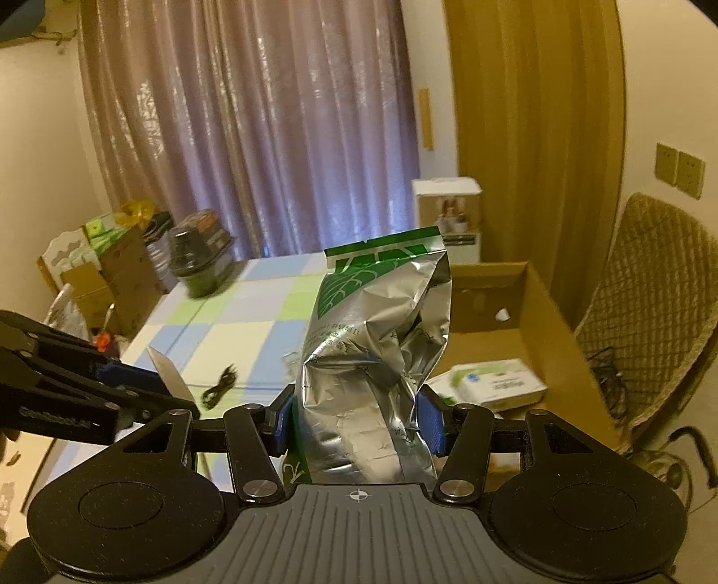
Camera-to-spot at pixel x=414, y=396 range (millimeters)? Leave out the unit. 122
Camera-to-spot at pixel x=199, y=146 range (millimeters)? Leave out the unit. 1399
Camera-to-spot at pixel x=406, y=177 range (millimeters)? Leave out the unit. 1518
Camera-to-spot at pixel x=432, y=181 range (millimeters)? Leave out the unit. 662
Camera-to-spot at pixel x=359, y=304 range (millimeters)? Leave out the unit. 132
